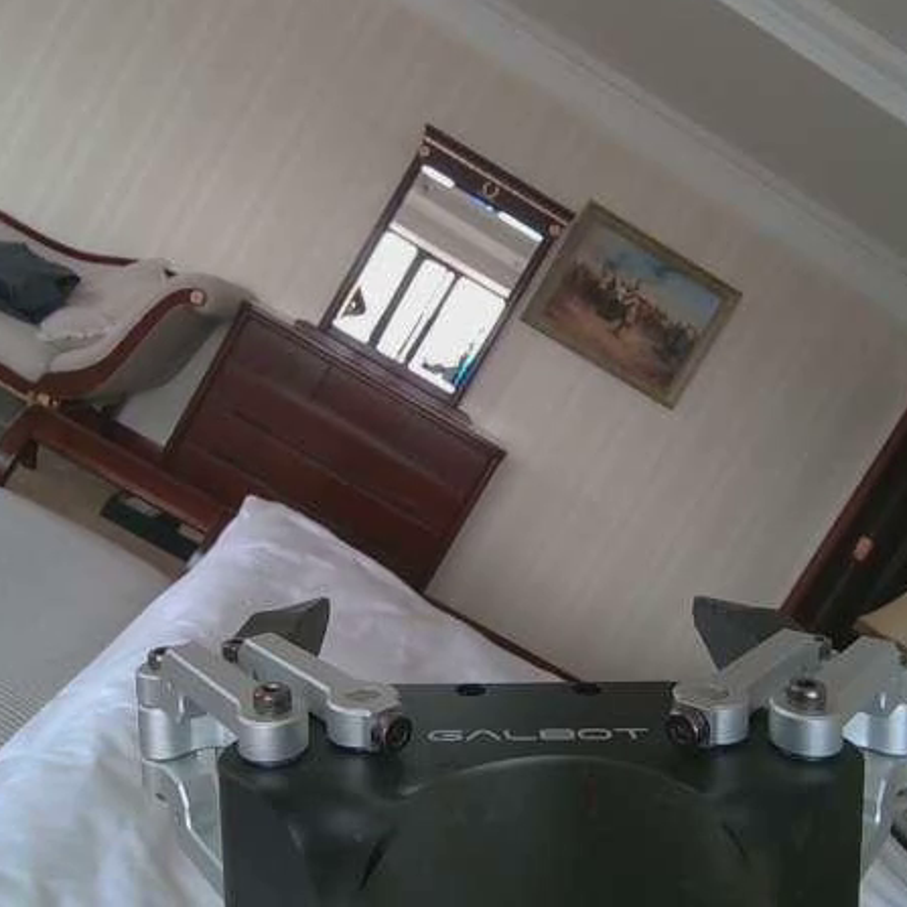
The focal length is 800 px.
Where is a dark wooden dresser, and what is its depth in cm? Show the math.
Location: (293, 421)
Opposite edges: (204, 380), (463, 521)
Size in pixels = √((463 − 204)² + (521 − 380)²) = 295 px
Real size ≈ 113.0 cm
Depth = focal length × real size / size in pixels = 800 × 113.0 / 295 = 306.4 cm
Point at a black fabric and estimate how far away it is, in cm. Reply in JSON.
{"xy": [5, 276], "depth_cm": 285.7}
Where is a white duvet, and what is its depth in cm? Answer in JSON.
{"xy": [53, 824], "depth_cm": 61.4}
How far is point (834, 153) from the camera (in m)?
3.04
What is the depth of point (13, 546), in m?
1.31
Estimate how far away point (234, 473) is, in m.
3.08
